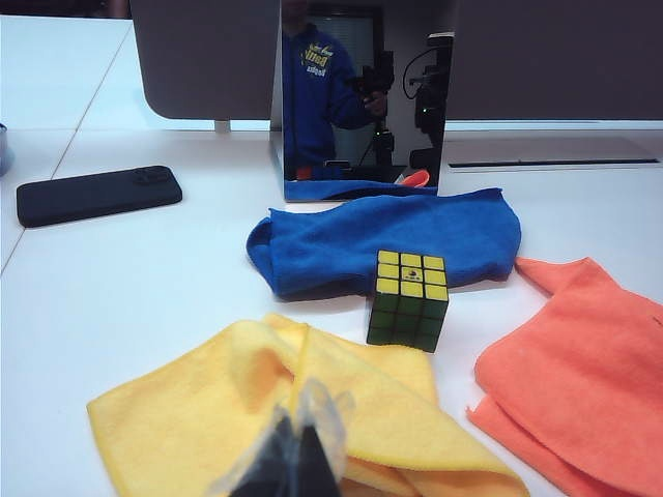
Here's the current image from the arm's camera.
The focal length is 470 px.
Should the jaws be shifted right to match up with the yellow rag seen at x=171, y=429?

no

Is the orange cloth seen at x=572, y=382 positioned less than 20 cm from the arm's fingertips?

no

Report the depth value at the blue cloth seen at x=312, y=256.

42.5 cm

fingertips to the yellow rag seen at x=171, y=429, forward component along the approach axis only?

14.5 cm

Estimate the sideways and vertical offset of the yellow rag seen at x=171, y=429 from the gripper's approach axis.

left by 10.1 cm; down by 17.0 cm

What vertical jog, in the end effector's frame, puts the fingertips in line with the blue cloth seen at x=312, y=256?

down by 13.2 cm

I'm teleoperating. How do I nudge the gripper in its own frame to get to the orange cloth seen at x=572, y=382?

right by 18.4 cm; down by 18.4 cm; forward by 20.4 cm

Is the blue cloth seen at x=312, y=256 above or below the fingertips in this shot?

above

